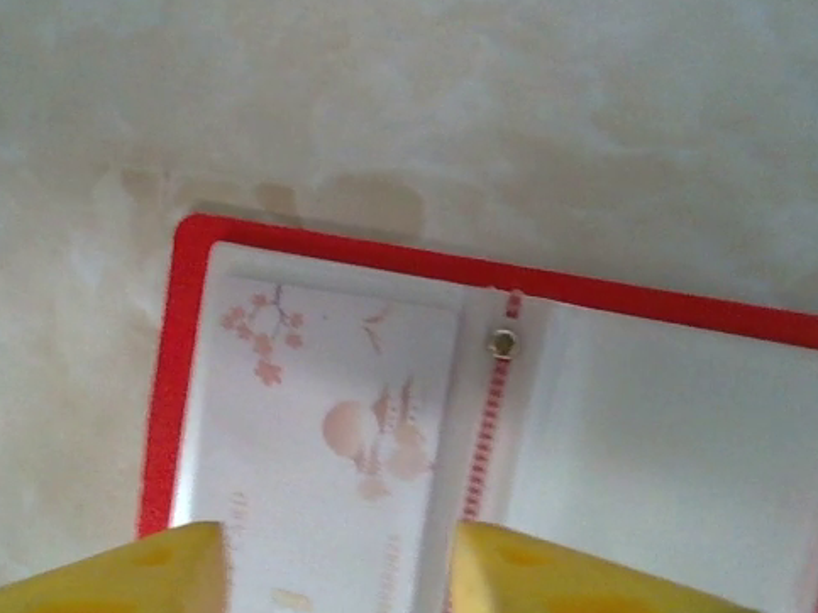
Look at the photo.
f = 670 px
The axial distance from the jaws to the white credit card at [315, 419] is 5.3 centimeters.
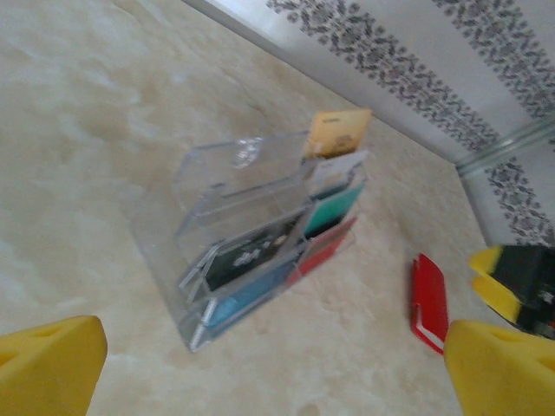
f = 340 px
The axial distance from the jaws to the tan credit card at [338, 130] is 20.5 centimeters.
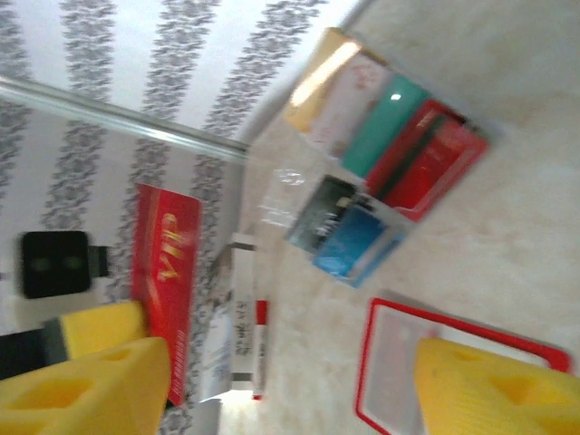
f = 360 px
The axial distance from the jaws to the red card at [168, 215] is 6.6 centimeters.
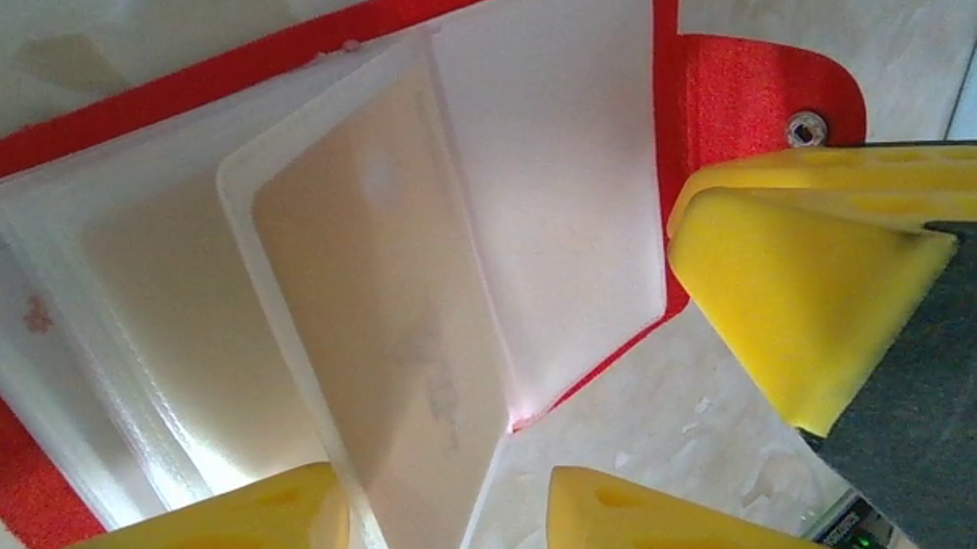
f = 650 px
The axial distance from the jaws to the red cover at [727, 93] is 8.3 centimeters.
